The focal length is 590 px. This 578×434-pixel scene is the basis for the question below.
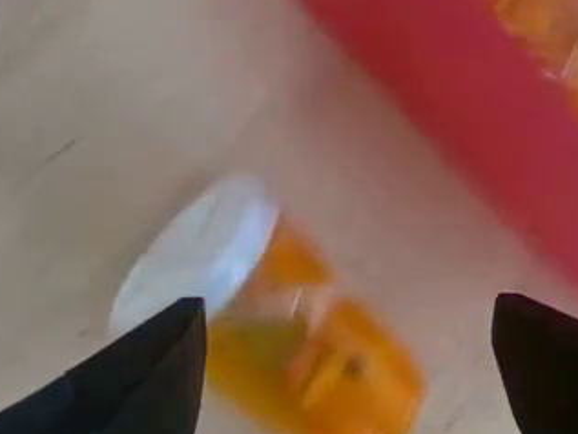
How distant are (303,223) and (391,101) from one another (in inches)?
1.67

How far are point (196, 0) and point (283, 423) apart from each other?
102 mm

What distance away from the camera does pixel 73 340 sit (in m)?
0.141

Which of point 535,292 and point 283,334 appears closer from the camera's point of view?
point 283,334

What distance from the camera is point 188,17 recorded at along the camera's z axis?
0.469 feet

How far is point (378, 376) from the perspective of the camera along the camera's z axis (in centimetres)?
13.3

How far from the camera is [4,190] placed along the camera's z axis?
0.132 metres

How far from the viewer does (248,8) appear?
0.148 m

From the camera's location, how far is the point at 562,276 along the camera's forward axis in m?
0.192

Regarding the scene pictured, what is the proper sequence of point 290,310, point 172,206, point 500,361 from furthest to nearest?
point 172,206 > point 290,310 > point 500,361

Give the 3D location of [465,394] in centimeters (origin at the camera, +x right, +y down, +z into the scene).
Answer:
(5.6, 5.6, 18.3)

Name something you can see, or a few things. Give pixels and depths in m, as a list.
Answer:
- white cap (194, 250): 0.119 m

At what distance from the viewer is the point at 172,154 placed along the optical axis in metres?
0.145

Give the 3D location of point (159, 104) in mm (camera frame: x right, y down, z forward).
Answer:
(-31, -27, 143)

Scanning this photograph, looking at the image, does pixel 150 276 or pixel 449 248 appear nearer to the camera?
pixel 150 276

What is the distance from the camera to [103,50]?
13.7 cm

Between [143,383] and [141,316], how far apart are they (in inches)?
1.76

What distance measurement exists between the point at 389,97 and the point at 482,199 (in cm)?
4.4
